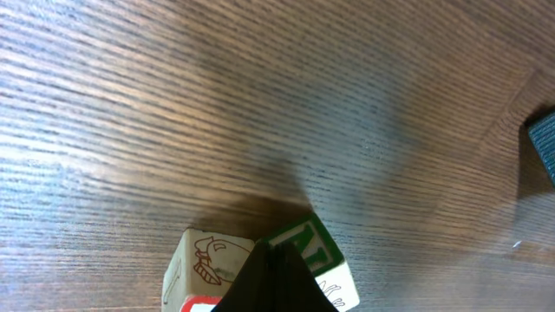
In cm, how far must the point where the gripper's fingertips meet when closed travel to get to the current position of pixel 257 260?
2.0

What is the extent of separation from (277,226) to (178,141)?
2.21 inches

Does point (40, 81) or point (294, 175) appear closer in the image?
point (40, 81)

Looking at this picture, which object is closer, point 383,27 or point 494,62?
point 383,27

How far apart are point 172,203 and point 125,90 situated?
4.2cm

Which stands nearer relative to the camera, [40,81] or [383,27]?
[40,81]

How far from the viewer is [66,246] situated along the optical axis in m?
0.097

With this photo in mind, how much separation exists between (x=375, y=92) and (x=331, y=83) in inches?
0.74

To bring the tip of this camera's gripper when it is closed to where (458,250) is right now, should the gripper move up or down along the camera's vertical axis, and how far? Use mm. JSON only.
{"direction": "down", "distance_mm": 25}

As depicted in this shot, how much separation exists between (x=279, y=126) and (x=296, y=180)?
0.025 meters

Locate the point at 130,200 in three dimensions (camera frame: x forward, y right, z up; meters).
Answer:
(0.096, -0.051, -0.015)

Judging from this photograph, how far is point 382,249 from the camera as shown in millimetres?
152

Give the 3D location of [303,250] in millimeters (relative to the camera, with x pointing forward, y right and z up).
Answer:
(106, 10, -35)

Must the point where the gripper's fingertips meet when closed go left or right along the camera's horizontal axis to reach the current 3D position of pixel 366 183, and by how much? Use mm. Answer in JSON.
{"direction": "right", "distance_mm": 40}

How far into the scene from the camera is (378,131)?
0.113 metres

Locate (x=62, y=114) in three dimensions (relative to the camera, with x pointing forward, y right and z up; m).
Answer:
(0.078, -0.061, 0.012)

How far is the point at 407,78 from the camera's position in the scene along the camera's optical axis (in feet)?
0.347

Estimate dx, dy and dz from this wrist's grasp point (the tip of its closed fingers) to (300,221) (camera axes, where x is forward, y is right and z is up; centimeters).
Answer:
(2.5, 1.0, 0.6)

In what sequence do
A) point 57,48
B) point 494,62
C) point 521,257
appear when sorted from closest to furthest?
point 57,48 → point 494,62 → point 521,257

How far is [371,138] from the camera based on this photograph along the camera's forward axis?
0.374 ft

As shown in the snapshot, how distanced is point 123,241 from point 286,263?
0.066m

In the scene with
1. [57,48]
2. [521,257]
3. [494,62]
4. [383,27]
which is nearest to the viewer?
[57,48]

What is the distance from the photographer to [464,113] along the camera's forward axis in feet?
0.402

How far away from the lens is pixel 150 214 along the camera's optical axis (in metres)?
0.101

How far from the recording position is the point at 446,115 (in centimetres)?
12.0

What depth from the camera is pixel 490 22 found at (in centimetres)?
10.5
